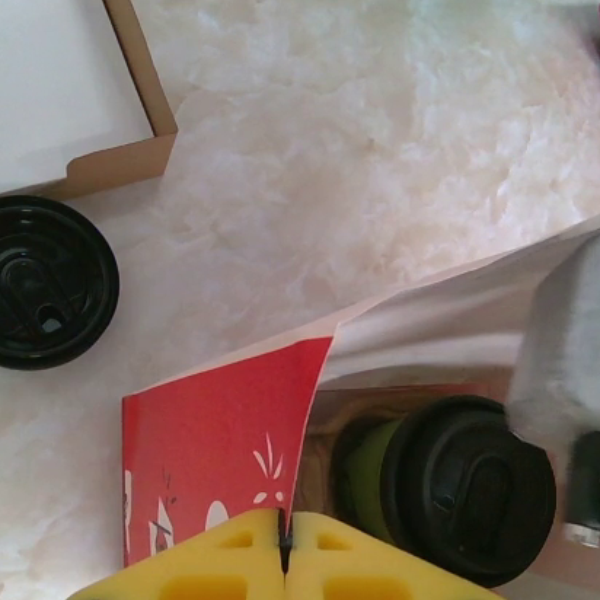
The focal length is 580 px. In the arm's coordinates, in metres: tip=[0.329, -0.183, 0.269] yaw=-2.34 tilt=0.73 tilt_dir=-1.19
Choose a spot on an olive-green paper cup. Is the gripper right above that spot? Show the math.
Olive-green paper cup: pixel (361, 468)
Where the gripper would land: (134, 476)
Offset right in the image: about 0.106 m
Offset up in the image: about 0.007 m
Image right, in the arm's axes = (cos(yaw), sin(yaw)) = (cos(-2.34), sin(-2.34)) = (-0.696, -0.718)
Image up, in the arm's axes = (-sin(yaw), cos(yaw)) = (0.718, -0.696)
Move = offset right * image right + offset up * image up = 0.106 * (-0.696, -0.718) + 0.007 * (0.718, -0.696) = (-0.069, -0.081) m
New position = tip + move = (0.329, -0.183) + (-0.069, -0.081) = (0.260, -0.264) m
Distance to move = sqrt((-0.069)^2 + (-0.081)^2) = 0.106 m
Lined up (within 0.02 m)? 0.106 >= 0.02, so no
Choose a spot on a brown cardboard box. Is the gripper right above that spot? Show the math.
Brown cardboard box: pixel (147, 80)
Where the gripper would land: (134, 476)
Offset right in the image: about -0.010 m (measured in the arm's xy plane; from this camera angle, the point appears right of the landing spot)
Offset up in the image: about 0.222 m
Image right, in the arm's axes = (cos(yaw), sin(yaw)) = (cos(-2.34), sin(-2.34)) = (-0.696, -0.718)
Image up, in the arm's axes = (-sin(yaw), cos(yaw)) = (0.718, -0.696)
Move = offset right * image right + offset up * image up = -0.010 * (-0.696, -0.718) + 0.222 * (0.718, -0.696) = (0.166, -0.147) m
New position = tip + move = (0.329, -0.183) + (0.166, -0.147) = (0.495, -0.330) m
Distance to move = sqrt(0.166^2 + (-0.147)^2) = 0.222 m
Lined up (within 0.02 m)? 0.222 >= 0.02, so no
